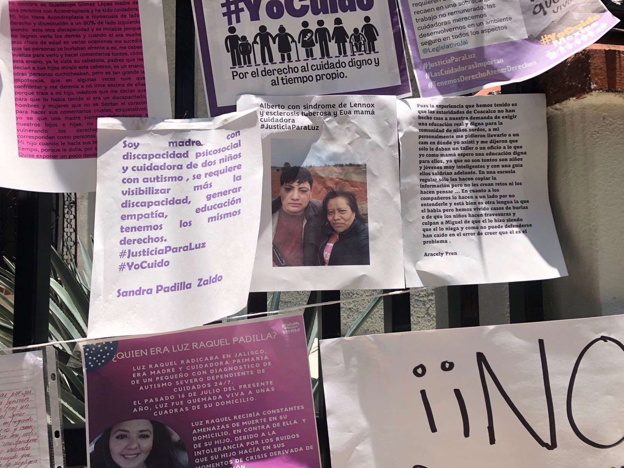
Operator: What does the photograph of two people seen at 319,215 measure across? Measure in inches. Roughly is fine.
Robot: Probably around 5 in.
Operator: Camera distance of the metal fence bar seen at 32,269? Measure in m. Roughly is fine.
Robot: It's roughly 0.92 m from the lens.
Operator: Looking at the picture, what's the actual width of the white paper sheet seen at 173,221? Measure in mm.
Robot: Close to 208 mm.
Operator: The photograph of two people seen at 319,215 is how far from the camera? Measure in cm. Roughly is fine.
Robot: About 93 cm from the camera.
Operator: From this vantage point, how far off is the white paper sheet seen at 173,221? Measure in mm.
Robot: Maybe 893 mm.
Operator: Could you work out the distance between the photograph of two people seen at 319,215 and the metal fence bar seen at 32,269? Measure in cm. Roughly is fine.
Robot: Somewhere around 39 cm.
